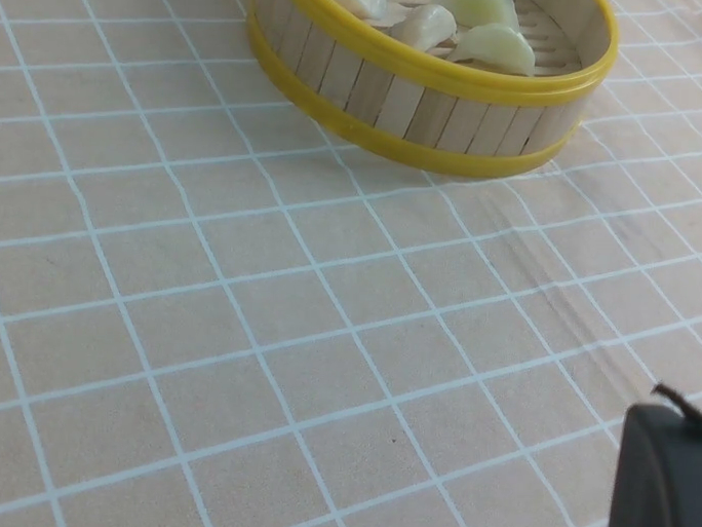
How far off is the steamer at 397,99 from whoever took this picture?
49.9 cm
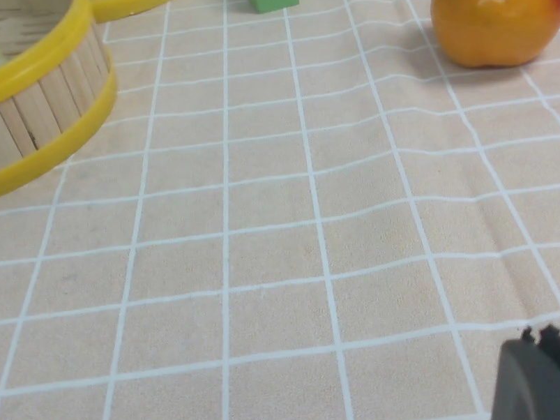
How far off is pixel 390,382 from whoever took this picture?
24.6 cm
